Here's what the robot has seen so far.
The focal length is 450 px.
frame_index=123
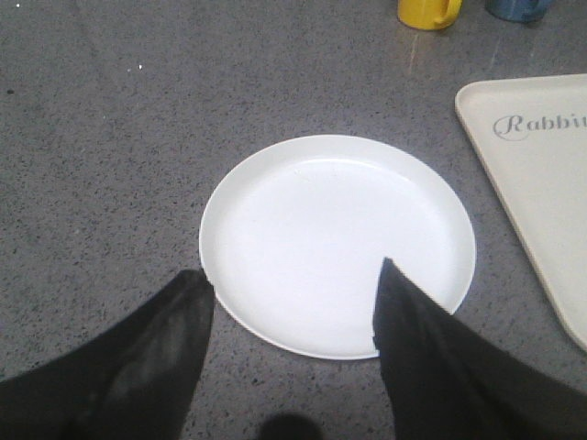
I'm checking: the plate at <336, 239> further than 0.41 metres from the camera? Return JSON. {"result": false}
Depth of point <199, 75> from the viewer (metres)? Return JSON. {"result_m": 0.462}
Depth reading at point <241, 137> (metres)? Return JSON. {"result_m": 0.399}
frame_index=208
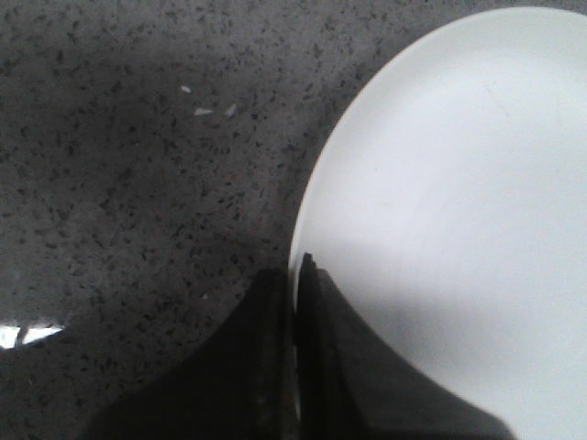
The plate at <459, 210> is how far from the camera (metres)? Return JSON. {"result_m": 0.153}
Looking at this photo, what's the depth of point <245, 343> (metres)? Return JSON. {"result_m": 0.079}
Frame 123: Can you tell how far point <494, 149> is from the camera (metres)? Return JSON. {"result_m": 0.378}
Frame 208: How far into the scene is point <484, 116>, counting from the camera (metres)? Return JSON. {"result_m": 0.158}
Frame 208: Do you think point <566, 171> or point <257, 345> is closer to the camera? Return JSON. {"result": "point <257, 345>"}
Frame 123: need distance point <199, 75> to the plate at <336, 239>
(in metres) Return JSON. {"result_m": 0.244}
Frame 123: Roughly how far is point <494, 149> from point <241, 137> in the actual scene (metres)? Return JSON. {"result_m": 0.216}
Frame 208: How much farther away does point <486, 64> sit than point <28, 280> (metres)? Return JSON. {"result_m": 0.037}
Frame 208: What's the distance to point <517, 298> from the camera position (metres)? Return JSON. {"result_m": 0.157}
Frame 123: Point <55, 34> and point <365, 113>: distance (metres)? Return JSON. {"result_m": 0.374}
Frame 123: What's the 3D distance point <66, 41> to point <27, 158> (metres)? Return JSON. {"result_m": 0.194}
